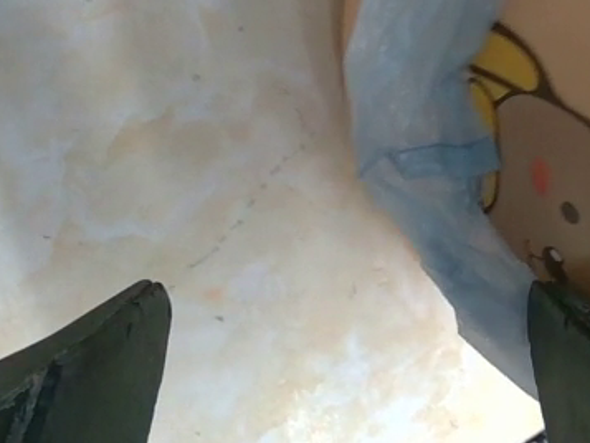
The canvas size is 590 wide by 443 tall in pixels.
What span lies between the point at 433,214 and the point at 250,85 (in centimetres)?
6.7

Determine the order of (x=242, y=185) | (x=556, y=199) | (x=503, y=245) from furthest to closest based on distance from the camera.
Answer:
1. (x=242, y=185)
2. (x=503, y=245)
3. (x=556, y=199)

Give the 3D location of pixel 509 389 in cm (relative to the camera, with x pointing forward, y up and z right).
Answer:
(29.4, -7.0, 9.0)

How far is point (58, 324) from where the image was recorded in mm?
194

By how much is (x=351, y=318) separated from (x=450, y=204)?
8.5 cm

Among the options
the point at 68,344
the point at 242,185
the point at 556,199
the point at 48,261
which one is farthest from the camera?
the point at 242,185

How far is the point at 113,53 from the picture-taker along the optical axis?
183 millimetres

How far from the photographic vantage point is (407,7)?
0.482ft

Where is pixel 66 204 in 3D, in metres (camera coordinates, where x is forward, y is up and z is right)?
(0.187, 0.005, -0.058)

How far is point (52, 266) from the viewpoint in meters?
0.189

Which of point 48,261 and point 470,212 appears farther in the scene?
point 48,261

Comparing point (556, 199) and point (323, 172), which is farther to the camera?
point (323, 172)

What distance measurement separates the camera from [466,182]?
0.166 meters

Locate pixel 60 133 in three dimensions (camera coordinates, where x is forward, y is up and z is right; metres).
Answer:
(0.182, 0.022, -0.058)

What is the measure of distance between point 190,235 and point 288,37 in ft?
0.207

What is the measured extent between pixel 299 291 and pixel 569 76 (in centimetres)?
12.3

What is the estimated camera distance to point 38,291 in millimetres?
190

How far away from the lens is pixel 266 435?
0.238 m

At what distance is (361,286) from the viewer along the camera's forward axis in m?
0.241

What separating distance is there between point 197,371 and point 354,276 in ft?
0.195

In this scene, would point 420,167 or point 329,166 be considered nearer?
point 420,167

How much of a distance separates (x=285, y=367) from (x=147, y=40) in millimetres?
111

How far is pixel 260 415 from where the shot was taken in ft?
0.769
